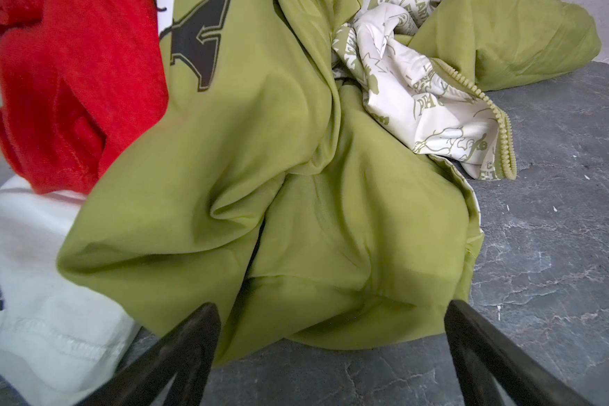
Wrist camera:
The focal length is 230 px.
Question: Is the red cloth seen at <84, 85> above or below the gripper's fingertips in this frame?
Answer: The red cloth seen at <84, 85> appears above the gripper's fingertips in the frame.

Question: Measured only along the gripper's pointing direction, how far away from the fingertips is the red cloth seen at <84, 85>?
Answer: About 63 mm.

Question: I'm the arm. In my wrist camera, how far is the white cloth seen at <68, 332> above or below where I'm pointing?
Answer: Just 21 mm down.

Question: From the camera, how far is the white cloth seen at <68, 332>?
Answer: The depth is 112 mm.

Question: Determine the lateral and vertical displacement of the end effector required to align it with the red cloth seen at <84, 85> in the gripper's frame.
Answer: The gripper should go 121 mm to the left and 78 mm up.

